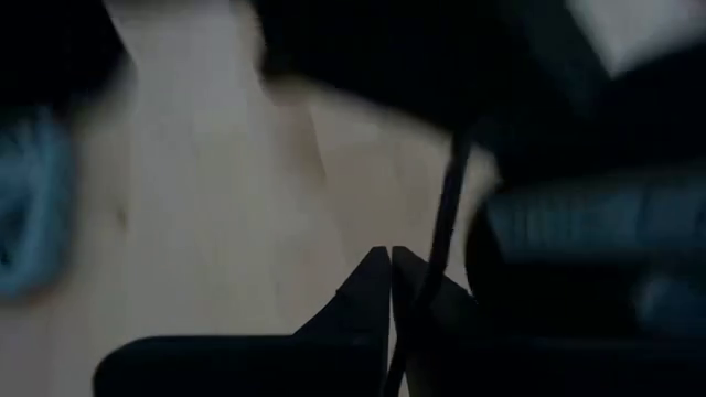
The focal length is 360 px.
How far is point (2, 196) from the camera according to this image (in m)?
0.214

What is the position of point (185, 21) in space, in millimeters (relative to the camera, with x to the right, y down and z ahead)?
(-143, -150, 298)

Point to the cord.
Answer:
[448, 210]

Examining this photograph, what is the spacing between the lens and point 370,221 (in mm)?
216

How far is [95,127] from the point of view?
0.844ft

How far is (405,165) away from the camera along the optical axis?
0.754 feet

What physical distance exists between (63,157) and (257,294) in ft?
0.526

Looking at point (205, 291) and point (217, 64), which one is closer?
point (205, 291)

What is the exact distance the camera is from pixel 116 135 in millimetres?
253

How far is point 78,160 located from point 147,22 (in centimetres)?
13.4

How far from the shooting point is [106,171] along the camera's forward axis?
0.242 m

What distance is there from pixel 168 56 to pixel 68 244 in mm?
157

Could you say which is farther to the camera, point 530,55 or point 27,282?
point 27,282

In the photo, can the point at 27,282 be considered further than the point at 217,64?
No

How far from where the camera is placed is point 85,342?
0.196 metres

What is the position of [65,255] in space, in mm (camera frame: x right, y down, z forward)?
(-179, 34, 218)

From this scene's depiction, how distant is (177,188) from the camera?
0.764ft

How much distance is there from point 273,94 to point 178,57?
3.54 inches
